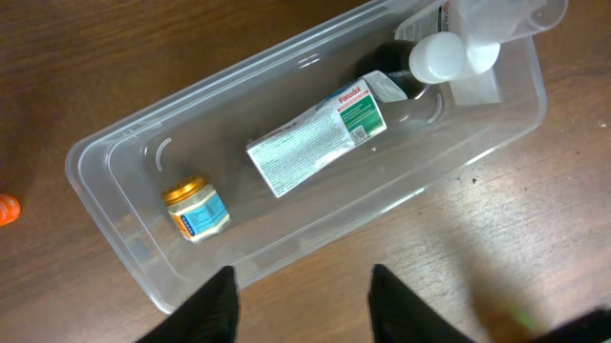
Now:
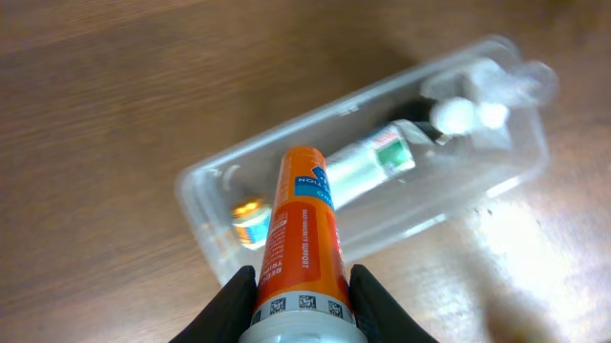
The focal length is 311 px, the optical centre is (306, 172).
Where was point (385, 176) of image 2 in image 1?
[353, 143]
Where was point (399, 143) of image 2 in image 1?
[370, 101]
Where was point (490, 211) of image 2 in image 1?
[474, 179]
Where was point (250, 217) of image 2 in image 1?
[189, 203]
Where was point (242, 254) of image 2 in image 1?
[183, 251]
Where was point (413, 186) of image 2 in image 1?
[387, 155]
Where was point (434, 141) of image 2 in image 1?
[411, 98]
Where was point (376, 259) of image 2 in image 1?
[349, 242]
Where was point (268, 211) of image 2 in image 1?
[212, 193]
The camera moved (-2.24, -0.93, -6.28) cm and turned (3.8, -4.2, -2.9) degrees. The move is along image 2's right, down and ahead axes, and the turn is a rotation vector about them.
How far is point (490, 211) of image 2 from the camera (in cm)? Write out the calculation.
Match in image 1: (474, 179)
Lens distortion: small
Corrected for the turn = (474, 179) rotated by (-3.8, 4.2, 2.9) degrees = (504, 210)
Disparity in x = 504 - 490 = 14 px
Pixels from centre = 504 - 306 = 198 px
Depth = (focal length * move right - pixels from centre * move ahead) / disparity = (311 * (-2.24) - 198 * (-6.28)) / 14 = (-696.64 - (-1243.44)) / 14 = 546.8 / 14 = 39.1 cm
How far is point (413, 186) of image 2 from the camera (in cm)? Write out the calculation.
Match in image 1: (387, 155)
Lens distortion: small
Corrected for the turn = (387, 155) rotated by (-3.8, 4.2, 2.9) degrees = (412, 180)
Disparity in y = 180 - 186 = -6 px, too small to triangulate
Depth by eye: about 37.9 cm
